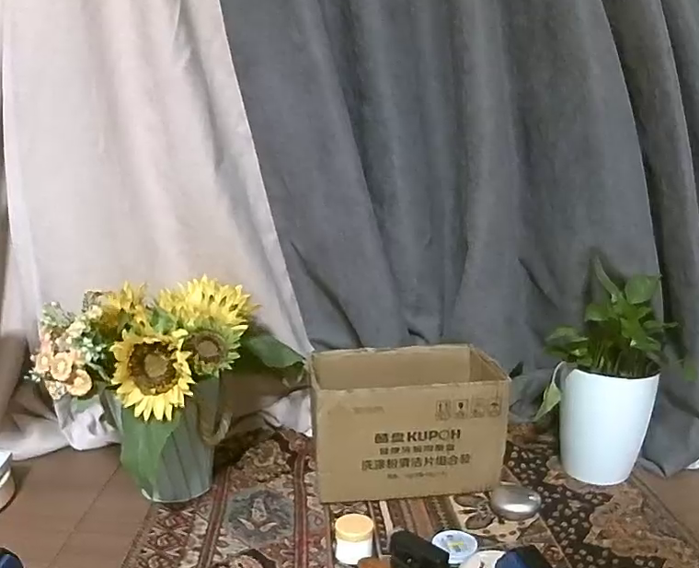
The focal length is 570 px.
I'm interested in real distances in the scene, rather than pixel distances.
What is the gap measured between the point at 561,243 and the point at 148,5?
64.0cm

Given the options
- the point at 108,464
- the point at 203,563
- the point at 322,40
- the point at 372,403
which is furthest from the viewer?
the point at 108,464

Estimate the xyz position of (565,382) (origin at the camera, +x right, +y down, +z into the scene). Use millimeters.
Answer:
(278, 114, 677)

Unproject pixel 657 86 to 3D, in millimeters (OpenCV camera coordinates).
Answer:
(398, -266, 618)

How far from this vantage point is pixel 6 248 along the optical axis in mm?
747

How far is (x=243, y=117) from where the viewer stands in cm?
77.5

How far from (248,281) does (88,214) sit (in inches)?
9.42

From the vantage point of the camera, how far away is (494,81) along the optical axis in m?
0.68

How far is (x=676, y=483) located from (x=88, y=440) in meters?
0.88

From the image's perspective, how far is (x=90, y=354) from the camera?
1.769ft

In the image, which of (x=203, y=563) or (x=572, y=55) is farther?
(x=572, y=55)

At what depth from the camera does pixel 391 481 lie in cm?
64.1

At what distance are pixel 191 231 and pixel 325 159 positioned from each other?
20.3 centimetres

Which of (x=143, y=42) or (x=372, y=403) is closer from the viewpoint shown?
(x=372, y=403)

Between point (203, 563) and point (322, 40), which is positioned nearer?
point (203, 563)

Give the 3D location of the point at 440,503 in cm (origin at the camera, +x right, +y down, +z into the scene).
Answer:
(11.6, 25.8, 64.0)

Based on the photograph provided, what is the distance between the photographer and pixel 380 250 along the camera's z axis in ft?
2.44

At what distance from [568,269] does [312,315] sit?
384 millimetres

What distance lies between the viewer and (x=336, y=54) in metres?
0.69

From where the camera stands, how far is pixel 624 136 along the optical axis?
66.7 centimetres

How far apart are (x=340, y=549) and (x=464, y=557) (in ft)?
0.42

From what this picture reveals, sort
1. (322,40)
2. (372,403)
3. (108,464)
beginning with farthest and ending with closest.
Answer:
(108,464), (322,40), (372,403)

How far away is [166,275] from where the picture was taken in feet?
2.48
